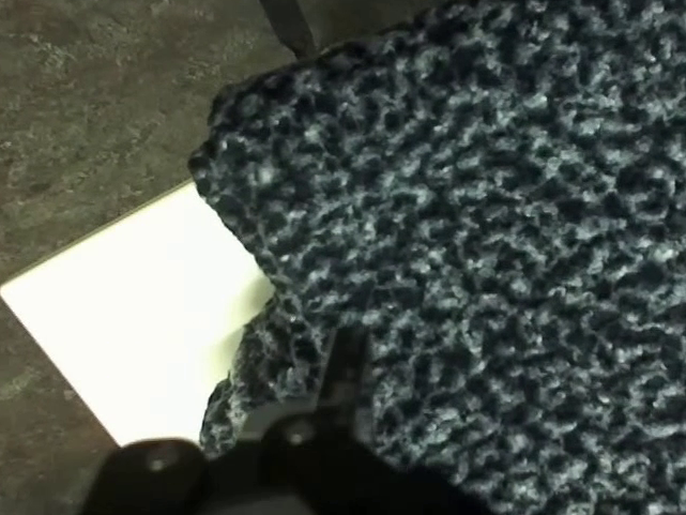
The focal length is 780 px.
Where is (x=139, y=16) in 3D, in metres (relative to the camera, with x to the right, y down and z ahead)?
(-0.309, -0.371, 1.249)

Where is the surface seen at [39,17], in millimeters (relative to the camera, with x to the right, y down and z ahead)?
(-464, -370, 1267)

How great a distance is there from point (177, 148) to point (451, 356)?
3.623 ft

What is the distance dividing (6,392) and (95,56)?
68.4 centimetres

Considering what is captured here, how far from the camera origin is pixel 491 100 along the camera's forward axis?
0.887 ft

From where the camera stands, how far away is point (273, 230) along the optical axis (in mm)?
296

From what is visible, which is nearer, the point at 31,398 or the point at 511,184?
the point at 511,184

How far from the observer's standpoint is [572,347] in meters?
0.284

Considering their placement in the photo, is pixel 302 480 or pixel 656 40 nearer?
pixel 302 480

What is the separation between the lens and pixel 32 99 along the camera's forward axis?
1322 millimetres

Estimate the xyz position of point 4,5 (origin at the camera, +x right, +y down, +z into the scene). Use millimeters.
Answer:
(-513, -386, 1265)

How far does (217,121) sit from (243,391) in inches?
6.42

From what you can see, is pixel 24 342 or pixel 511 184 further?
pixel 24 342

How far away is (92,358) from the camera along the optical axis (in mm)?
472

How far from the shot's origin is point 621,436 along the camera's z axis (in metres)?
0.287

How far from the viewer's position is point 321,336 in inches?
12.32

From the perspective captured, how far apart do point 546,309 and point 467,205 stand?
0.160ft

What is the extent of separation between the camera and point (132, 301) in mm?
456

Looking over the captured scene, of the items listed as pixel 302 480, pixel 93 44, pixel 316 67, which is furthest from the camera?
pixel 93 44

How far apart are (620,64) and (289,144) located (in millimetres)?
119

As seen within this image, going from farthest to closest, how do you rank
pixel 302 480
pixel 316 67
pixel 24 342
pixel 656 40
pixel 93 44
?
pixel 24 342
pixel 93 44
pixel 316 67
pixel 656 40
pixel 302 480

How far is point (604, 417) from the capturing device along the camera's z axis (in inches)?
11.31

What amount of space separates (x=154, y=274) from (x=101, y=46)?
933 mm
